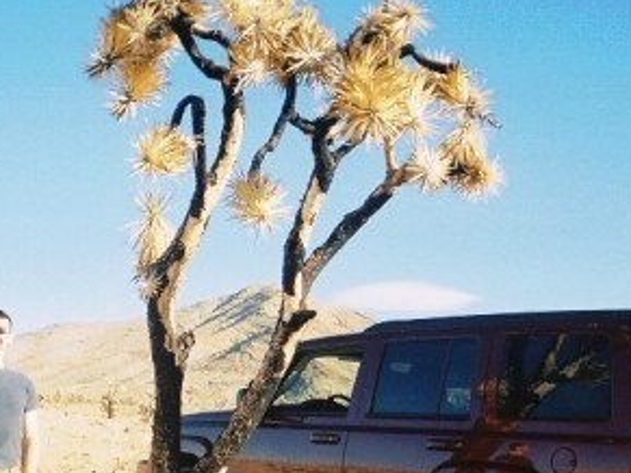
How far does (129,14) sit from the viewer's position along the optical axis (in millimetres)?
6495

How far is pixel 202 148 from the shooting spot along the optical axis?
20.5 ft

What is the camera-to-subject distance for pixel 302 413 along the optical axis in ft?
23.8

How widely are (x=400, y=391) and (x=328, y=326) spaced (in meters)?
66.7

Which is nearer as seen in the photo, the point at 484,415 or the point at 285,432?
the point at 484,415

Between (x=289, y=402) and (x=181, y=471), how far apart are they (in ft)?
5.76

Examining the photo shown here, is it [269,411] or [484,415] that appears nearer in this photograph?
[484,415]

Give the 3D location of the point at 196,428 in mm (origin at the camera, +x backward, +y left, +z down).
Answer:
(-7996, 992, 1596)

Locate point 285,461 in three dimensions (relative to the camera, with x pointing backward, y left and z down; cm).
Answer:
(-717, 23, 167)

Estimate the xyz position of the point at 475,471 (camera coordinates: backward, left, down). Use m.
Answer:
(-5.87, -0.96, 1.42)

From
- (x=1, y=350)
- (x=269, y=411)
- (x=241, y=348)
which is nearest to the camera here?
(x=1, y=350)

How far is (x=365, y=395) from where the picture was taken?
6831mm

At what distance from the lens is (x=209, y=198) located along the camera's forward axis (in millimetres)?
6060

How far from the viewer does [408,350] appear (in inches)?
264

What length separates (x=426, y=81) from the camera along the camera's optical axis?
21.7ft

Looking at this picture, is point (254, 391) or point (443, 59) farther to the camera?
point (443, 59)

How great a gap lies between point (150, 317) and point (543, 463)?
2451 millimetres

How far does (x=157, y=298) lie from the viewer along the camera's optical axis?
5863 millimetres

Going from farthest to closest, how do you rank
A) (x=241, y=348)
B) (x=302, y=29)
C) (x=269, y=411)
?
(x=241, y=348) > (x=269, y=411) > (x=302, y=29)

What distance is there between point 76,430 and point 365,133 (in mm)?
15355

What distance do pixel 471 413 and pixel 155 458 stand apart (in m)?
1.98

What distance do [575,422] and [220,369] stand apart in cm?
5706

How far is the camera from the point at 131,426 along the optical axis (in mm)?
21537
